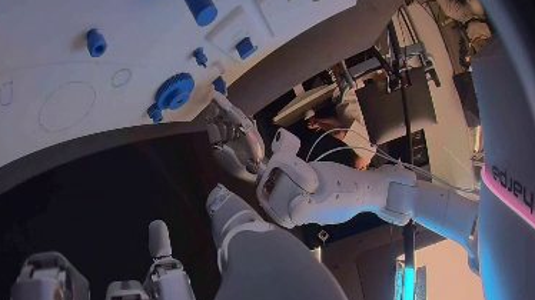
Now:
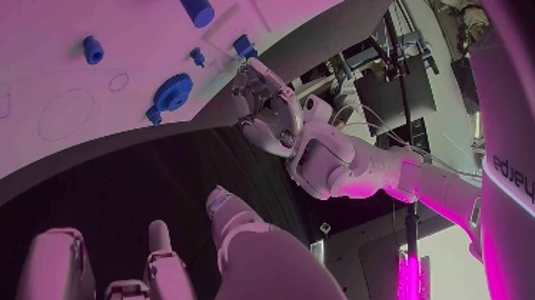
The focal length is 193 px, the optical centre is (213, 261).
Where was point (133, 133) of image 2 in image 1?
[134, 130]
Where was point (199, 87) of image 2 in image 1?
[200, 88]
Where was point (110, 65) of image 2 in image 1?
[113, 59]
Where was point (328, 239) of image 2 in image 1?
[325, 246]
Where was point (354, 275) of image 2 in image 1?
[350, 283]
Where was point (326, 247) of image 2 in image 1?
[324, 255]
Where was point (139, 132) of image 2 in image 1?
[139, 129]
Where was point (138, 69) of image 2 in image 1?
[140, 65]
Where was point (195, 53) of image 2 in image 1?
[197, 53]
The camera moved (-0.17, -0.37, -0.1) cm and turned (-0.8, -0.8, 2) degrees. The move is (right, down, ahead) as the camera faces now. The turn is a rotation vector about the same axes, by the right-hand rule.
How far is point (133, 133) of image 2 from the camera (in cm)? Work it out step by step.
Match in image 1: (134, 130)
Lens distortion: too large to triangulate
Depth ≈ 29.8 cm
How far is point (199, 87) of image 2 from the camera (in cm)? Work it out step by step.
Match in image 1: (200, 88)
Lens distortion: too large to triangulate
Depth ≈ 28.7 cm
